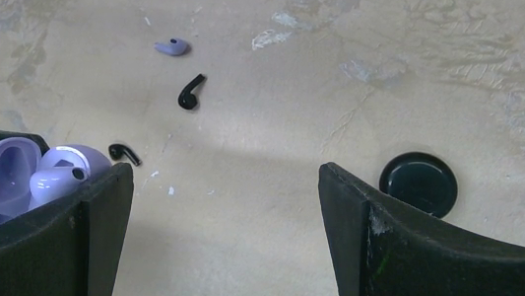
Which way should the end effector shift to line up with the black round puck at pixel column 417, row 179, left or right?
right
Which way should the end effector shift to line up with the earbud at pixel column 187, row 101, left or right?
left
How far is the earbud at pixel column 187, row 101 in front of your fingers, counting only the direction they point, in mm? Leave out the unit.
143
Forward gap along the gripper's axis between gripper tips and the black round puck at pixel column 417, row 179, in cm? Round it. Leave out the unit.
6
